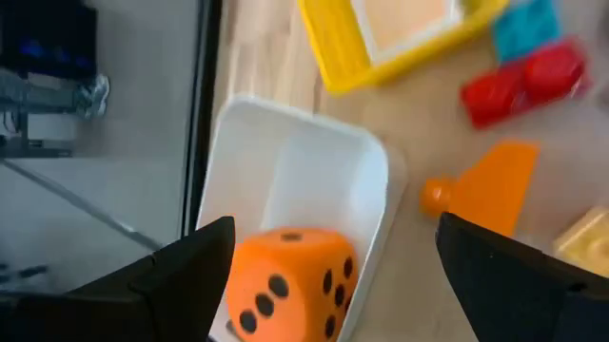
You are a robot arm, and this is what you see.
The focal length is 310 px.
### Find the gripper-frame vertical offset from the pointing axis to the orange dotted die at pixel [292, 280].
8.0 centimetres down

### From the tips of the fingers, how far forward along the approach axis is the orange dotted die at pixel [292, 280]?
7.0 centimetres

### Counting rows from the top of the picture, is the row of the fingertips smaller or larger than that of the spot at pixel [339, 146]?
larger

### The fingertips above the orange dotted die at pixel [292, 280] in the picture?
yes

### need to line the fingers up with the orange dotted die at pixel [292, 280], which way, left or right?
left

